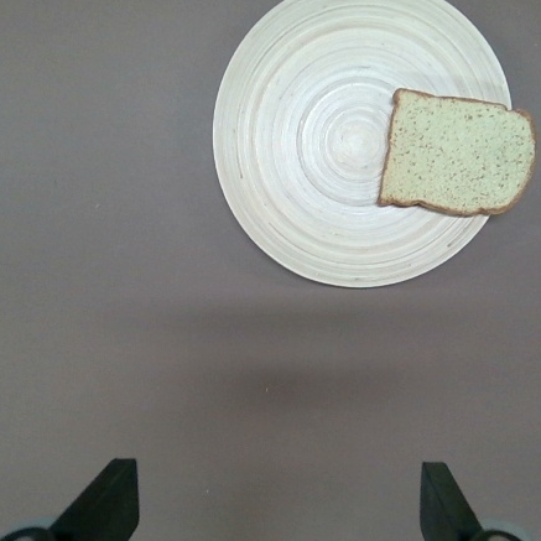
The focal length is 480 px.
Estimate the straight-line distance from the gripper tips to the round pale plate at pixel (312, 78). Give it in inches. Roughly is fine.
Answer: roughly 17 in
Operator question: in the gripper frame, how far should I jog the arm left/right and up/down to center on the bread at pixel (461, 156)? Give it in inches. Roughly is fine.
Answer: You'd move 6 in right and 6 in up.
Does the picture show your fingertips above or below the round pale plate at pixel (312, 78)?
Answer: The fingertips appear below the round pale plate at pixel (312, 78) in the picture.
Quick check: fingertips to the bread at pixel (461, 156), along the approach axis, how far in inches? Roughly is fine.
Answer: It's 13 in.
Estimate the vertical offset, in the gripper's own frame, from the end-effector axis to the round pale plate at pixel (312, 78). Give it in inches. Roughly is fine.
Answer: You'd move 10 in up.
